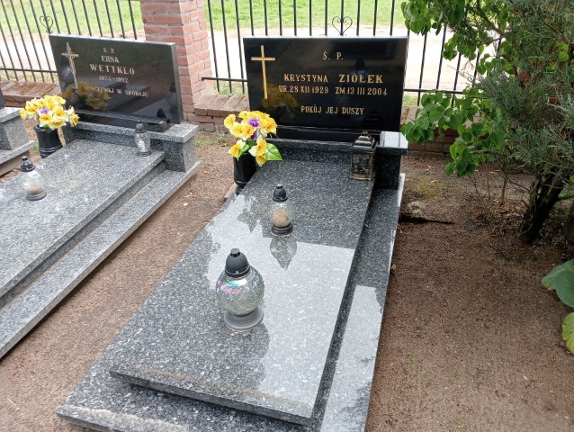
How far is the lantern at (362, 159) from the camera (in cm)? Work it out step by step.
Opposite edges: (364, 131), (361, 180)
Actual size ~ 26.4 cm
Apparent size = sqrt((364 - 361)**2 + (180 - 131)**2) = 49 px
Focal length ~ 460 px
Distance = focal length * actual size / apparent size = 460 * 26.4 / 49 = 247.8 cm
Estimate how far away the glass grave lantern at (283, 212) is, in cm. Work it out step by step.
Opposite edges: (281, 183), (282, 235)
Actual size ~ 25.0 cm
Apparent size = sqrt((282 - 281)**2 + (235 - 183)**2) = 52 px
Distance = focal length * actual size / apparent size = 460 * 25.0 / 52 = 221.2 cm
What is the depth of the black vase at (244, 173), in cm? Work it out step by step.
Opposite edges: (237, 157), (238, 193)
Actual size ~ 20.6 cm
Apparent size = sqrt((238 - 237)**2 + (193 - 157)**2) = 36 px
Distance = focal length * actual size / apparent size = 460 * 20.6 / 36 = 263.2 cm
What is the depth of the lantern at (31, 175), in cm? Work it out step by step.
Opposite edges: (26, 155), (37, 200)
Actual size ~ 26.2 cm
Apparent size = sqrt((37 - 26)**2 + (200 - 155)**2) = 46 px
Distance = focal length * actual size / apparent size = 460 * 26.2 / 46 = 262.0 cm
